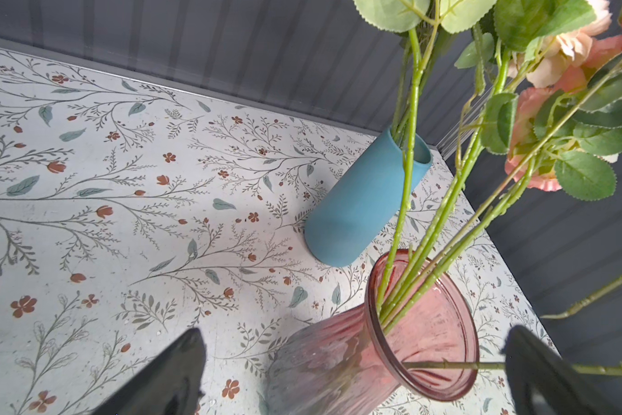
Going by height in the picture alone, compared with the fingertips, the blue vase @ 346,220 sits higher.
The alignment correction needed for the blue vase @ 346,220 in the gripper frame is 0.010 m to the left and 0.157 m down.
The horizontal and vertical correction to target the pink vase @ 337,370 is 0.014 m to the left and 0.167 m down.
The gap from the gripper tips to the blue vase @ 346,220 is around 0.317 m.
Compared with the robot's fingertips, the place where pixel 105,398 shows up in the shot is lower.
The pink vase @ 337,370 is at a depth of 0.254 m.
